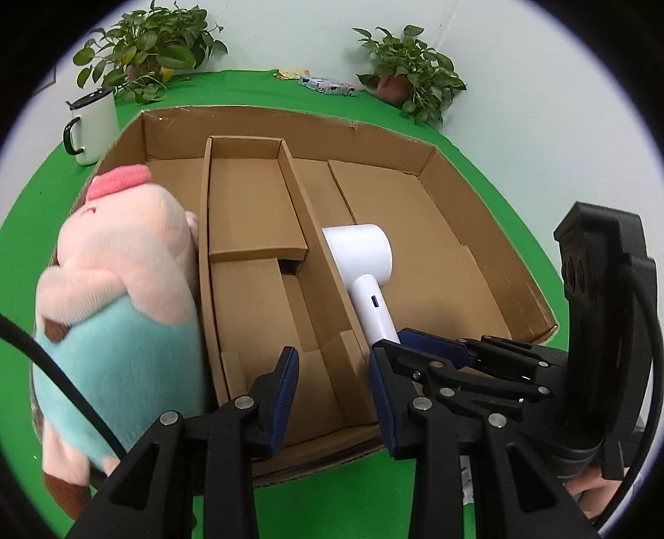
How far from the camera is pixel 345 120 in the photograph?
293 millimetres

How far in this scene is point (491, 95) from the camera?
557 millimetres

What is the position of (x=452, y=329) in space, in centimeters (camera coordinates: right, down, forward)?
(12.2, 4.3, 24.3)

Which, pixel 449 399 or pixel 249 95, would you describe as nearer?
pixel 449 399

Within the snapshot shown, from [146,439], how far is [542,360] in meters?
0.20

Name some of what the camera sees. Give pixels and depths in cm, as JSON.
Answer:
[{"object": "cardboard box", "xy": [456, 197], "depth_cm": 33.5}, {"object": "divider", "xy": [320, 265], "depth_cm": 16.5}]

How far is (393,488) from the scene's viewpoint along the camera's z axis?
148 mm

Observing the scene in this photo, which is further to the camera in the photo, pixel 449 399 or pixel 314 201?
pixel 314 201

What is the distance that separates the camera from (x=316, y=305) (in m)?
0.17

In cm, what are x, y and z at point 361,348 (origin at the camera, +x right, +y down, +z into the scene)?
(1.4, 3.1, 12.9)

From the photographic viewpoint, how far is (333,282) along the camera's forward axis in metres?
0.15

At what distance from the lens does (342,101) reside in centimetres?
62.6

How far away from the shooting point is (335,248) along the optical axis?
177mm

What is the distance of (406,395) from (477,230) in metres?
0.31

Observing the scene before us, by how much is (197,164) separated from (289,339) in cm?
26.3

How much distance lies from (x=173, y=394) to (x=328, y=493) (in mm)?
129

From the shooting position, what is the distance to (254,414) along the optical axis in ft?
0.24

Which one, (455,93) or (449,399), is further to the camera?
(455,93)
